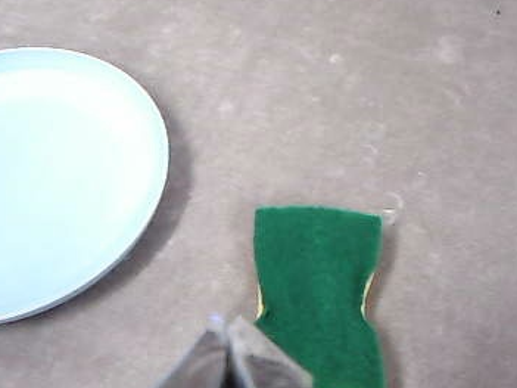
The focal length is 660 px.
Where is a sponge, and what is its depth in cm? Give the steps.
Pixel: (314, 251)
Edges: (259, 313), (362, 311)
Span in the image = √((362 − 259)² + (313 − 311)²) = 103 px
Physical span ≈ 5.0 cm
Depth = focal length × physical span ÷ span in the image = 660 × 5.0 ÷ 103 = 32.0 cm
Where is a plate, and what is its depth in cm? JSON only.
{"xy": [6, 177], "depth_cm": 40.8}
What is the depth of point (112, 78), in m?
0.423
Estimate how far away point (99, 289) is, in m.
0.369
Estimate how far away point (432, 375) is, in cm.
33.2
